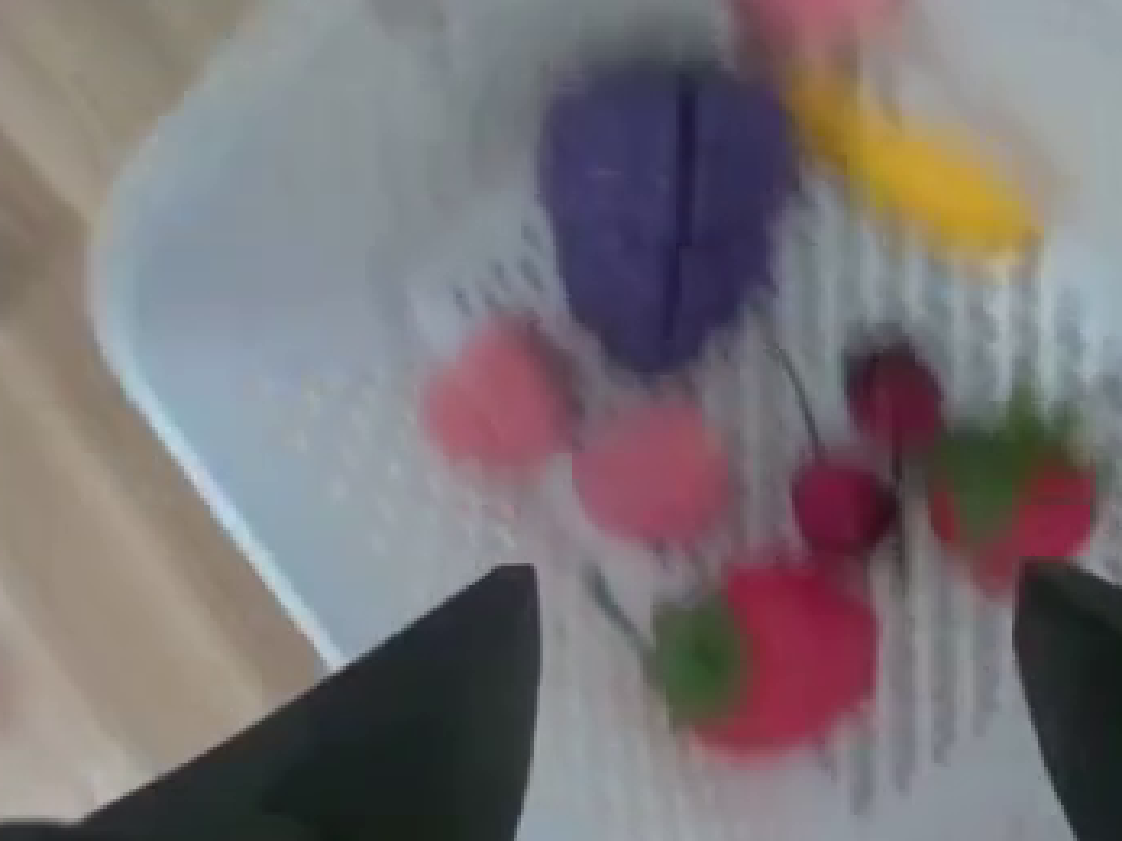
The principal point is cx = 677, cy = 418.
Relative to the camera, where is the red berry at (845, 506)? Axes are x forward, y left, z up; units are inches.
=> (8.4, -1.3, -0.7)
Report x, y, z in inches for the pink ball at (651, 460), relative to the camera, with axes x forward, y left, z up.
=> (8.5, 0.2, -0.3)
